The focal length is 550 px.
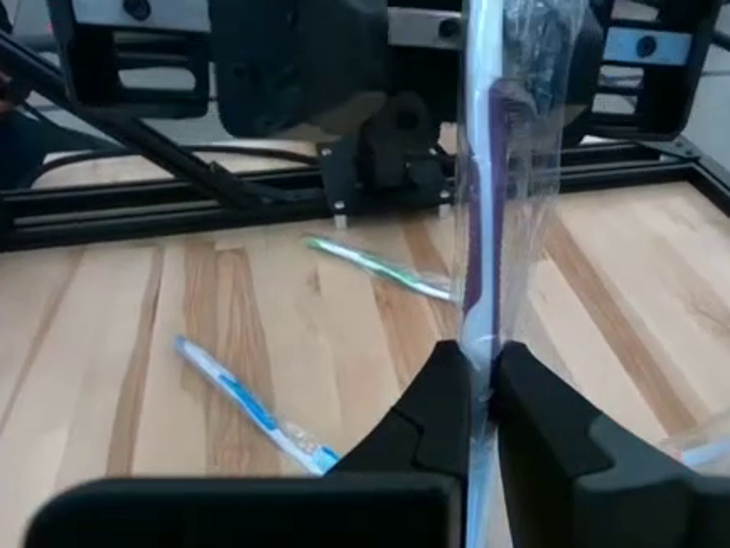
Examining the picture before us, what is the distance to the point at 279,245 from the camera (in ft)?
1.740

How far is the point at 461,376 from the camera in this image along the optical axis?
8.6 centimetres

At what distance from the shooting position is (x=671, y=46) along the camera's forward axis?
0.156m

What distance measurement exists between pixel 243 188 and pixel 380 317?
0.624 ft

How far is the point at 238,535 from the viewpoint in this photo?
37mm

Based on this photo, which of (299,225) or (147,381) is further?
(299,225)

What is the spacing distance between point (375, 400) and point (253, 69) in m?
0.291

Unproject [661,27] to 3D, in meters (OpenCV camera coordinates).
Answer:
(0.089, -0.074, 0.155)

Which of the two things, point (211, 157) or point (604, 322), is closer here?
point (604, 322)

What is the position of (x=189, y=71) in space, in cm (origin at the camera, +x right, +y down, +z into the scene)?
(-4.9, -5.7, 16.1)

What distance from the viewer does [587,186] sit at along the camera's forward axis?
23.48 inches

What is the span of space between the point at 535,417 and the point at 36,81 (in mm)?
487

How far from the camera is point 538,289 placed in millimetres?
477

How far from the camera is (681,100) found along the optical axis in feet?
0.528

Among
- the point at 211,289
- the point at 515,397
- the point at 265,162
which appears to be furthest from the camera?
the point at 265,162

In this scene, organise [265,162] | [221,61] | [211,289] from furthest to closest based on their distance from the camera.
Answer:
[265,162] > [211,289] > [221,61]

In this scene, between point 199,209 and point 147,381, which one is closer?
point 147,381

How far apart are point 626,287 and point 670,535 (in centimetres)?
48.9

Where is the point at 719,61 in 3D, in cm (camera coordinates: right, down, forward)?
(235.9, -142.1, 338.6)

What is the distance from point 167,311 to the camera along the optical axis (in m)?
0.467

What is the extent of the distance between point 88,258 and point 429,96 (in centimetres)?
44.0

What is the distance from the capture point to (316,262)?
51.0 cm

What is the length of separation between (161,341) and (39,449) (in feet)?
0.340
